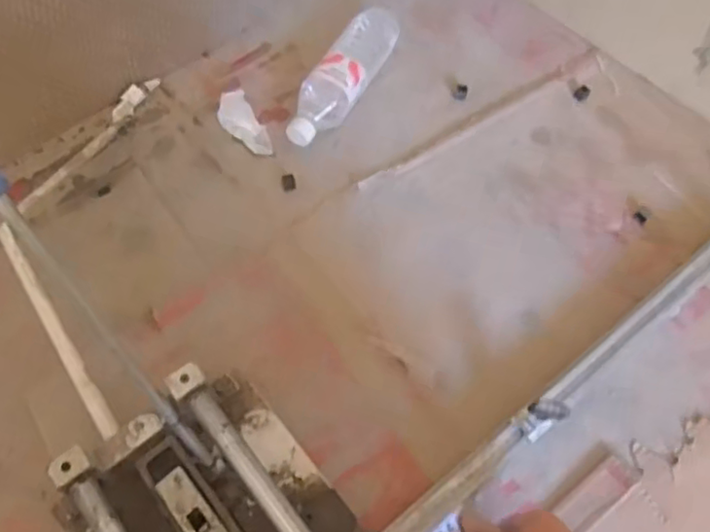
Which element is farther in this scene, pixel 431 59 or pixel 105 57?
pixel 431 59

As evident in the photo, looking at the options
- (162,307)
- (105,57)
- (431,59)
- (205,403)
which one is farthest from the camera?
(431,59)

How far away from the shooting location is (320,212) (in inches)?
27.75

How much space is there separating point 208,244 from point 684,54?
617 mm

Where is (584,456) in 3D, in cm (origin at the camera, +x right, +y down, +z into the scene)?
(21.6, 17.9, 60.8)

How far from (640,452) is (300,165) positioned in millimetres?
465

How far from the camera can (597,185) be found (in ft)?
2.471

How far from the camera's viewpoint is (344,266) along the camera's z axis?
0.678m

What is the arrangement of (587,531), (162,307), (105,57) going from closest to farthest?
(587,531)
(162,307)
(105,57)

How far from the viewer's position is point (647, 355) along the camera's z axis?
0.649 m

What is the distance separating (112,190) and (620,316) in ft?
1.867

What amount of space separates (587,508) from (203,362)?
384mm

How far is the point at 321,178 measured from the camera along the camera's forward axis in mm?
726

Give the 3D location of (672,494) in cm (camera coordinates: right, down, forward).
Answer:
(29.2, 21.0, 59.9)

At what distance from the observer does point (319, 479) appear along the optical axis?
21.67 inches

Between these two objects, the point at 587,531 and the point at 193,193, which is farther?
the point at 193,193

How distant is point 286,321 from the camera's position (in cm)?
65.0

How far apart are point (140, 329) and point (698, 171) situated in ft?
2.148

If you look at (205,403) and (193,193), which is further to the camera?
(193,193)

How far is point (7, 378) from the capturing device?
60.2cm

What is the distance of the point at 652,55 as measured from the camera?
790 millimetres

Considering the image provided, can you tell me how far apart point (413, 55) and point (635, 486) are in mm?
573

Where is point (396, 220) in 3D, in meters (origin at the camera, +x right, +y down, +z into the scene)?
(0.046, -0.053, 0.709)
